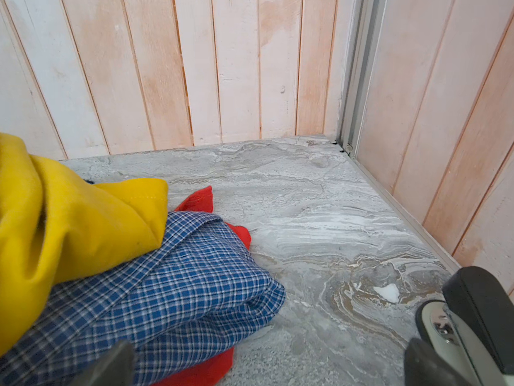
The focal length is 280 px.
How distant is the yellow garment @ (1, 226) from the gripper fingertips?
4.4 in

How distant is the blue checked fabric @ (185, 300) from the gripper fingertips?
3.3 in

